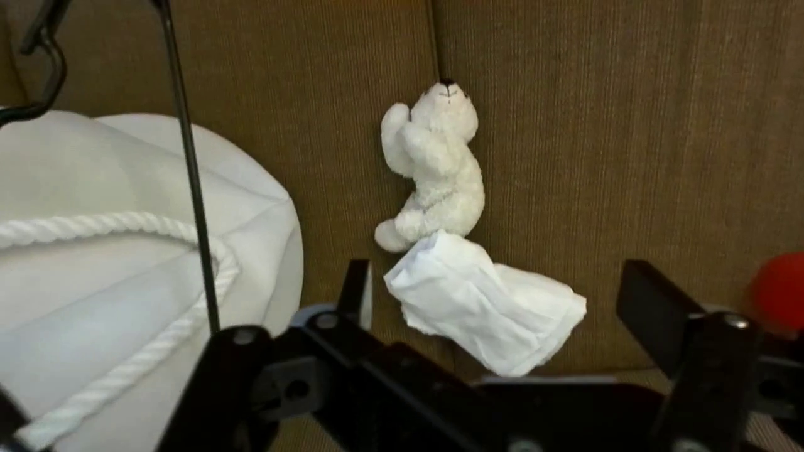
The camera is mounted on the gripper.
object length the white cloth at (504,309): 194 millimetres
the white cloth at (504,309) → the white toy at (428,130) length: 199 millimetres
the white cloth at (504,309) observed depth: 478 millimetres
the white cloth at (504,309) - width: 106 millimetres
